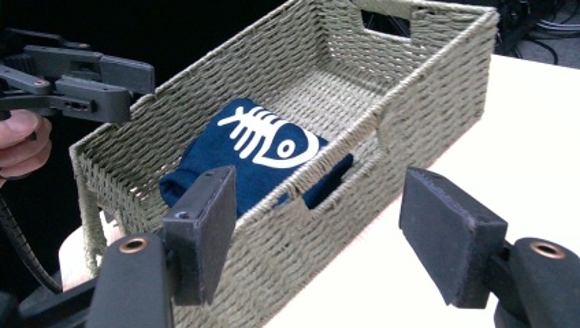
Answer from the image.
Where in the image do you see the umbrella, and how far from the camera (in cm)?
I can't see the umbrella here.
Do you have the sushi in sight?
No.
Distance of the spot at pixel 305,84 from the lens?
47.8 centimetres.
